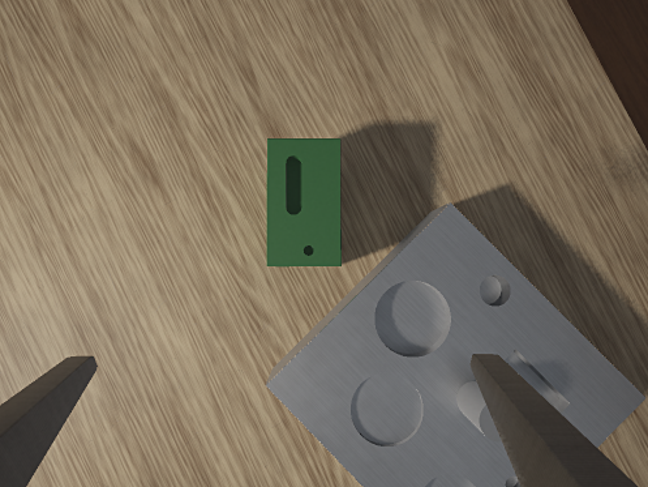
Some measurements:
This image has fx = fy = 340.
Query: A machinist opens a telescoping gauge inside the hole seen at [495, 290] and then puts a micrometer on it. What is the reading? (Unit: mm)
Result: 21
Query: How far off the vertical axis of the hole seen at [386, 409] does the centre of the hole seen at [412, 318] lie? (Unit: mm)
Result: 63
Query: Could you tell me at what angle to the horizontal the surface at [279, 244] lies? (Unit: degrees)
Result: 0
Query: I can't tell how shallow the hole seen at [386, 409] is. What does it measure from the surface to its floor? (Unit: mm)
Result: 3
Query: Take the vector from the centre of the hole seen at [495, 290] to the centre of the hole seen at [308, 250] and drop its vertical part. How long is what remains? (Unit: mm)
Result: 128
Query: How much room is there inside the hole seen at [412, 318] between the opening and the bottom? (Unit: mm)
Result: 10
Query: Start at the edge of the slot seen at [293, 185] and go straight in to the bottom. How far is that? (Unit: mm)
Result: 7
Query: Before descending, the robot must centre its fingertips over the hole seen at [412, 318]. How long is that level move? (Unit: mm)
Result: 74
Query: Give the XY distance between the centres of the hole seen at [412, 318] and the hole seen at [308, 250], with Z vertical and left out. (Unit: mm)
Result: 83
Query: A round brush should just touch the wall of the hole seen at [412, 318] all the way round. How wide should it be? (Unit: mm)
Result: 51
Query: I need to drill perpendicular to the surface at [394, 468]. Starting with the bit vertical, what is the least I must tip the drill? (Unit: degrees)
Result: 0
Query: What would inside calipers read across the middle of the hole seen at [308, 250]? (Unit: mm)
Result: 7
